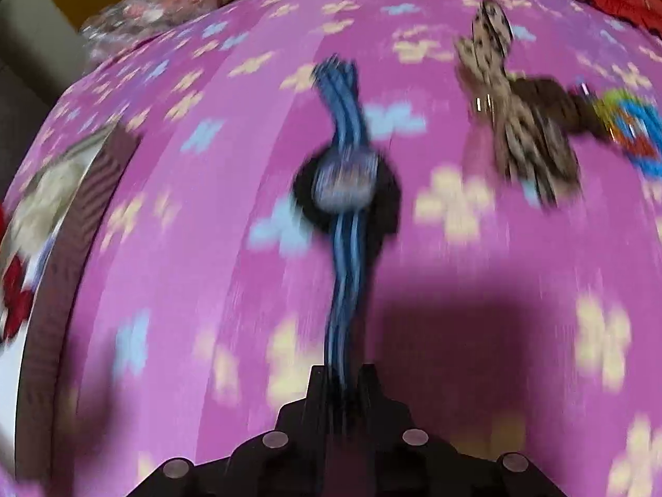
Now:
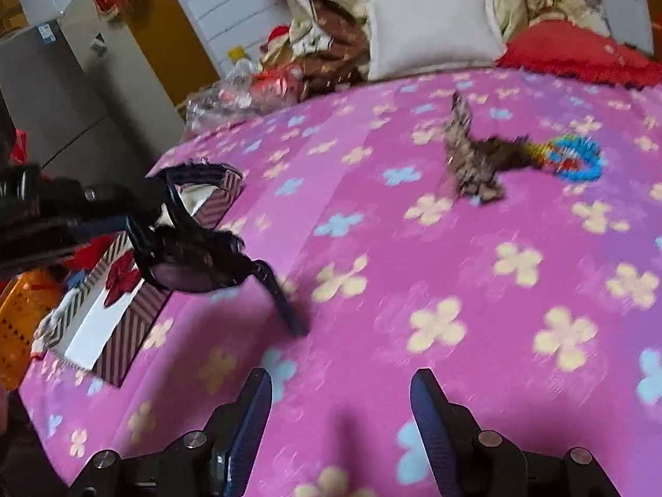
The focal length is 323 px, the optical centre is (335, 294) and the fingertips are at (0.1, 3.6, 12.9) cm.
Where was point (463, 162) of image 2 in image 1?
[506, 118]
